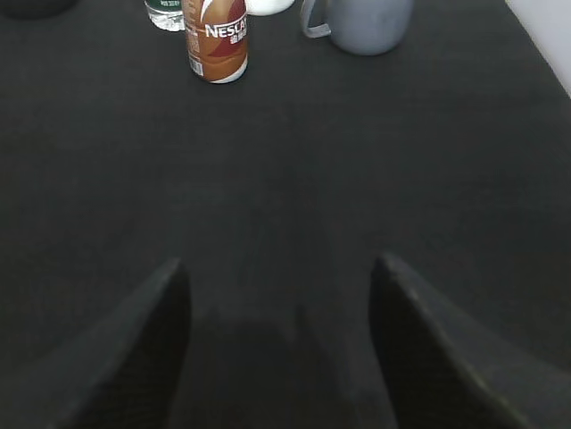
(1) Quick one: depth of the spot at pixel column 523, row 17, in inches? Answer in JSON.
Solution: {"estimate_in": 19}
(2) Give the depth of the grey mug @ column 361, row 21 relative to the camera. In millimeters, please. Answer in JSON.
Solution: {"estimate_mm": 389}
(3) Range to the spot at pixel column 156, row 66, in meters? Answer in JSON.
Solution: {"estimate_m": 0.40}
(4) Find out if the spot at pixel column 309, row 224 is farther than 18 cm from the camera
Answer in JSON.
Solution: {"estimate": true}
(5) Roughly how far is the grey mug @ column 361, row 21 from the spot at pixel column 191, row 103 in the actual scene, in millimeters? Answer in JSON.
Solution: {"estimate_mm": 166}
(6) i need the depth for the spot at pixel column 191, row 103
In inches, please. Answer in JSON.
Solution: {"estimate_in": 14}
